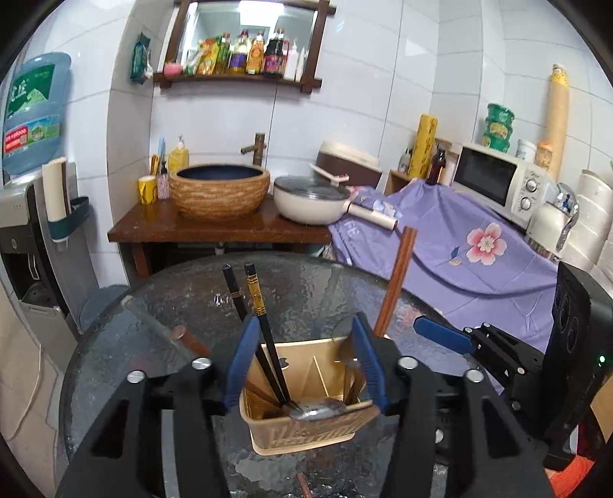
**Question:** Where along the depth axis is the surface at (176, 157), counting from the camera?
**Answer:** approx. 85.6 cm

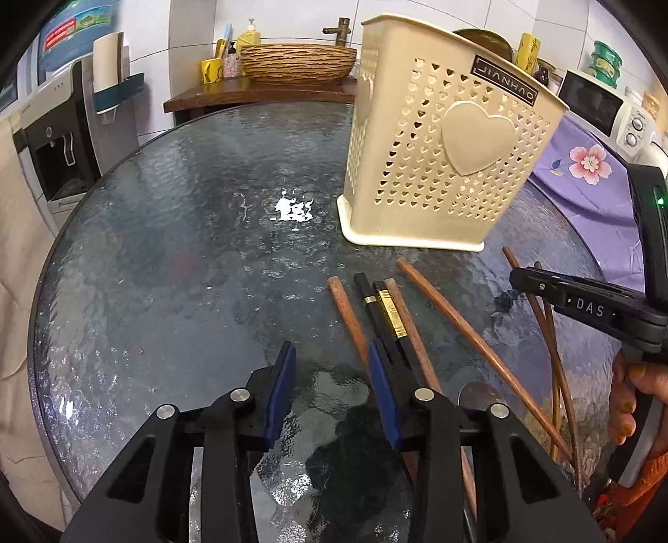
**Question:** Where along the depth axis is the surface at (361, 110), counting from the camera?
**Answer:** approx. 13.3 cm

